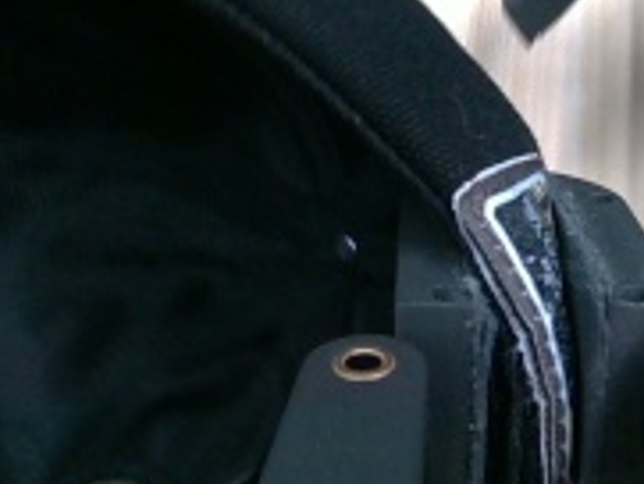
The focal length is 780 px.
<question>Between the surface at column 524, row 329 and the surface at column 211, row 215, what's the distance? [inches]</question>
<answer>4.2</answer>
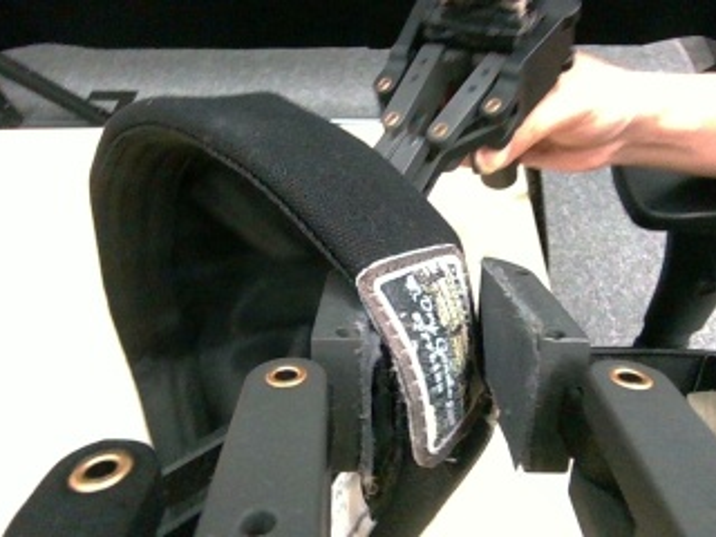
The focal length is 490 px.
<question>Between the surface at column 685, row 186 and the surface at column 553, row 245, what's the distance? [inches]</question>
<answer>32.4</answer>
